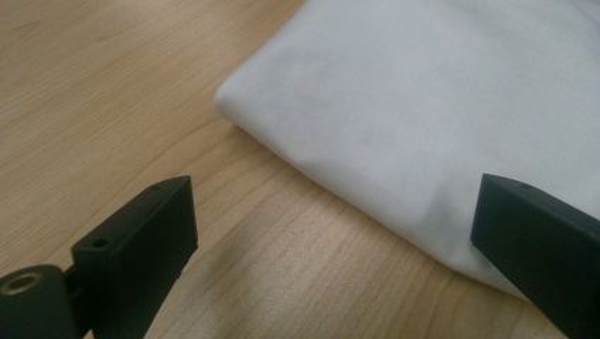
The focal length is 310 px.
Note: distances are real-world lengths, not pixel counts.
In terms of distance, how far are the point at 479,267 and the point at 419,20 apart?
11.0 centimetres

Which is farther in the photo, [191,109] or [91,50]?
[91,50]

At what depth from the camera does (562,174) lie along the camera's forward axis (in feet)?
0.327

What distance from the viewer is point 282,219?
11.8 centimetres

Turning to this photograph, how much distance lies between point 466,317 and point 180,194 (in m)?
0.095

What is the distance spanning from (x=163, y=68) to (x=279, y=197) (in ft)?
0.331

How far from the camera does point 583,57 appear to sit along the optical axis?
0.129 metres

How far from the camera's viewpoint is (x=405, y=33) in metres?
0.136

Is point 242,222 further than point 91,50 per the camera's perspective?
No

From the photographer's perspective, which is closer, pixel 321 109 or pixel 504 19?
pixel 321 109

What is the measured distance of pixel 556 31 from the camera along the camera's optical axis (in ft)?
0.458

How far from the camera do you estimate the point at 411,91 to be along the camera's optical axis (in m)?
0.118

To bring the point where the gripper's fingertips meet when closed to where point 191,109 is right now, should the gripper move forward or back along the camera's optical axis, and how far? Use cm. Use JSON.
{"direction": "forward", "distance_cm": 3.5}

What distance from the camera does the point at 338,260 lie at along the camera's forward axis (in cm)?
10.9

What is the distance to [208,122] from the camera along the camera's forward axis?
0.144 m

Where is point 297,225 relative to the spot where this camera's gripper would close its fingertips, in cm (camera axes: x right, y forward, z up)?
(-1.1, 0.3, -1.4)

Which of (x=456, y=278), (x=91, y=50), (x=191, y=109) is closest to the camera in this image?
(x=456, y=278)

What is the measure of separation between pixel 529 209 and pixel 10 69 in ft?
0.814

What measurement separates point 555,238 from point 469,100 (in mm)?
68

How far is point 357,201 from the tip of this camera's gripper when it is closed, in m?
0.013

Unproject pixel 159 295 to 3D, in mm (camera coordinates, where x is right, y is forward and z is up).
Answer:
(-33, 72, -30)

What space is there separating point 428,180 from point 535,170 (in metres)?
0.037

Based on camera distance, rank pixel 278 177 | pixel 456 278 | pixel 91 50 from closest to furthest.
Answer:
pixel 456 278 < pixel 278 177 < pixel 91 50

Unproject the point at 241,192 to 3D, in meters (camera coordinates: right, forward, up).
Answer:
(-0.024, 0.125, -0.009)

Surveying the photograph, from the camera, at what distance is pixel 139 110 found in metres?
0.150

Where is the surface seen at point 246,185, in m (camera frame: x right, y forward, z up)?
(-0.022, 0.126, -0.007)

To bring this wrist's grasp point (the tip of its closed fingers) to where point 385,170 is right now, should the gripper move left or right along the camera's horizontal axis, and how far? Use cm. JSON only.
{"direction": "right", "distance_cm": 1.8}
